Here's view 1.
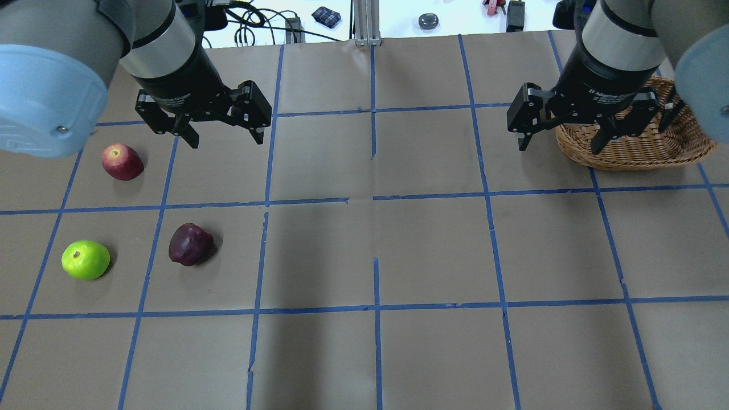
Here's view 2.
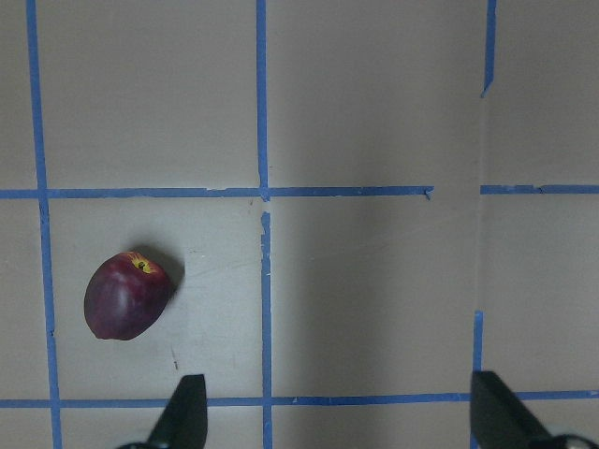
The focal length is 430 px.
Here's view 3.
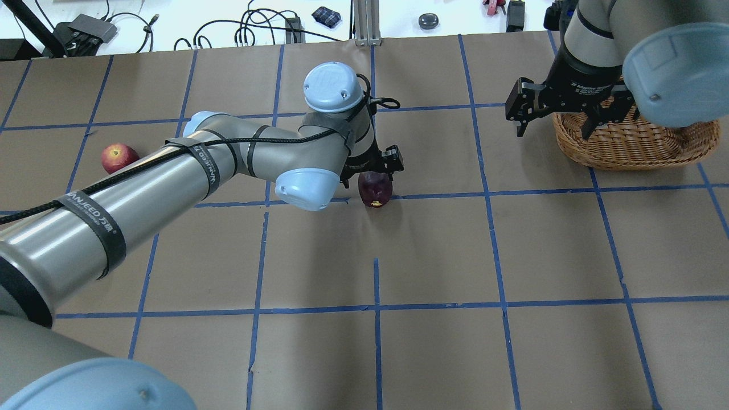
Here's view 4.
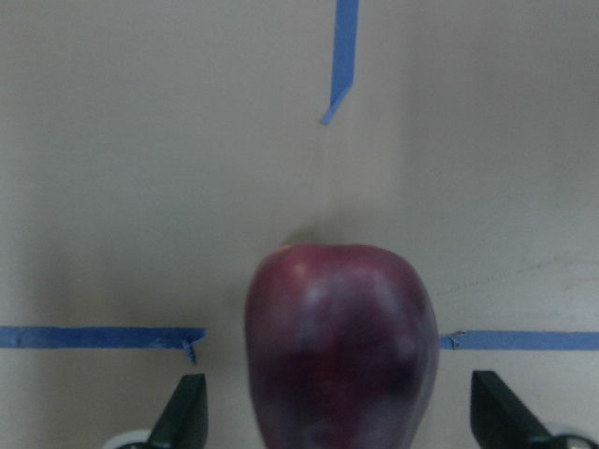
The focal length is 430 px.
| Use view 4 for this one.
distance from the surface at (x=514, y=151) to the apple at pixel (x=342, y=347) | 123 mm. |
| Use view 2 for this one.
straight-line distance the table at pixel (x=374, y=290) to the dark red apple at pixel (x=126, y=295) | 258 mm. |
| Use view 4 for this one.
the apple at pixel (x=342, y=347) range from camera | 175 mm. |
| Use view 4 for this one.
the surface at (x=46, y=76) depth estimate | 179 mm. |
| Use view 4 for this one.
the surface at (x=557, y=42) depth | 201 mm. |
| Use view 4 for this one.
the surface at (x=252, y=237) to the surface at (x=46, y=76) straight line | 108 mm. |
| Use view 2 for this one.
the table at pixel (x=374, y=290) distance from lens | 483 mm. |
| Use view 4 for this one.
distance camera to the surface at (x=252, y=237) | 195 mm. |
